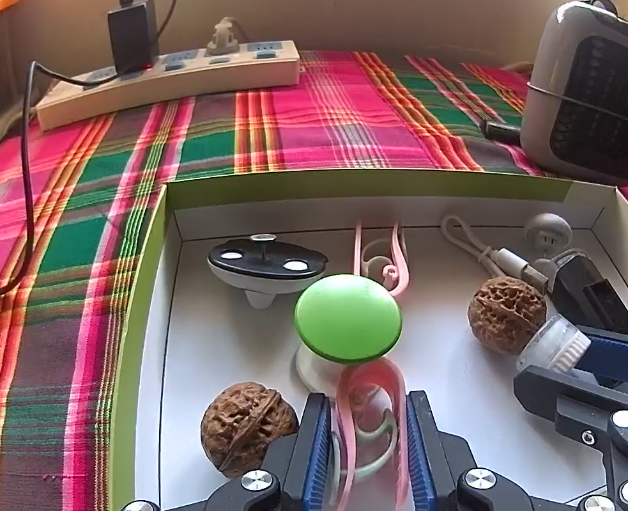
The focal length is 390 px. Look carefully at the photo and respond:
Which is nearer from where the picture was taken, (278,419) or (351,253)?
(278,419)

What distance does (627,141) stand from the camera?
20.9 cm

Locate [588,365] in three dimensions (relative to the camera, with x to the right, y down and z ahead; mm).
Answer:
(103, 39, 118)

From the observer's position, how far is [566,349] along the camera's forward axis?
11.4 cm

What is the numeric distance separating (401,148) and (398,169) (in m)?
0.097

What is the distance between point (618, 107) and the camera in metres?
0.196

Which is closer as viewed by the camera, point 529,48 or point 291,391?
point 291,391

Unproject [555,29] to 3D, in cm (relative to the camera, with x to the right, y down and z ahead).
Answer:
(14.9, -15.6, 19.2)

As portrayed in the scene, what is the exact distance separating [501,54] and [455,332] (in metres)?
0.485

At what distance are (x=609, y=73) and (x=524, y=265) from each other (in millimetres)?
166

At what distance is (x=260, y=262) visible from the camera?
14.7cm

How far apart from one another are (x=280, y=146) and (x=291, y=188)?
89 mm

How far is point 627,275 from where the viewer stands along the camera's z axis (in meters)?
0.170

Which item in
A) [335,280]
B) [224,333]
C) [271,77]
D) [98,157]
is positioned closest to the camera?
[335,280]

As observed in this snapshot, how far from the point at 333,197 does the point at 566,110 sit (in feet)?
0.576

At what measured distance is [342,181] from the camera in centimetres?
17.0

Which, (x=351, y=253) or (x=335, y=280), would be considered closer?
(x=335, y=280)

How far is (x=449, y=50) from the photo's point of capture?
1.502 ft

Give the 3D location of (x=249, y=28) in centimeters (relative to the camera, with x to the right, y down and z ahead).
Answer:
(-8.8, -28.4, 43.0)

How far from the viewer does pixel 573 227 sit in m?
0.198

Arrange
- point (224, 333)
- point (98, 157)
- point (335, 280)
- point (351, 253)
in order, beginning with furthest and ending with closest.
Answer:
1. point (98, 157)
2. point (351, 253)
3. point (224, 333)
4. point (335, 280)

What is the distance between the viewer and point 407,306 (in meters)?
0.159

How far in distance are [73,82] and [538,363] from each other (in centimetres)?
42.4
